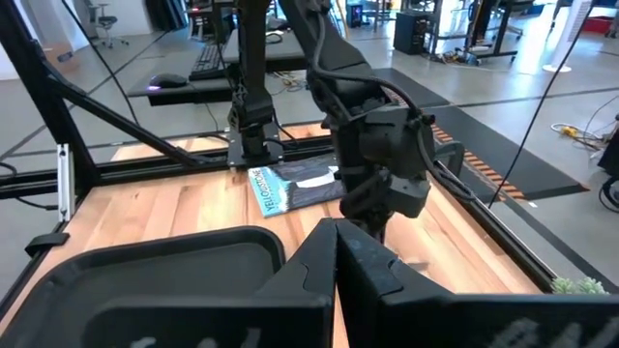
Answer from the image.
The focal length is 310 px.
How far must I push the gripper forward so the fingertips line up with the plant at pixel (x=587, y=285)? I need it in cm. approximately 14.2 centimetres
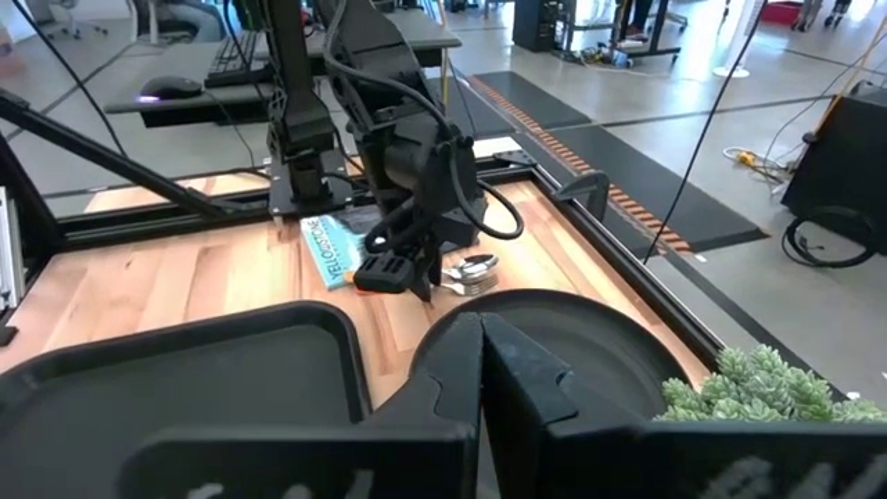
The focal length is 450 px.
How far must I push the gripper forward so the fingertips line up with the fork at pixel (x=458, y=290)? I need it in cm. approximately 40.4 centimetres
